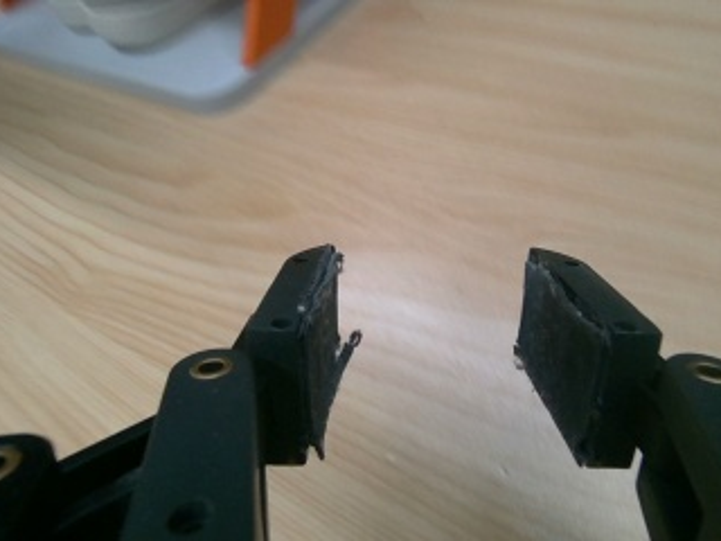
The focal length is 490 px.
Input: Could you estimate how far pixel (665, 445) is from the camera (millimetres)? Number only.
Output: 65
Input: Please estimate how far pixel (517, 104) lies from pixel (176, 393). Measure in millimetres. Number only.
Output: 212
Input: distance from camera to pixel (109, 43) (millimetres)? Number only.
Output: 313
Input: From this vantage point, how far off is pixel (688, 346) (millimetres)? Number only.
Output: 148
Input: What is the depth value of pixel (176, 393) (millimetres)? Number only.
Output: 66
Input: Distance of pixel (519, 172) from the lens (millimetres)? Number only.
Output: 202
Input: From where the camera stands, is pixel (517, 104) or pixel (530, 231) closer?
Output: pixel (530, 231)
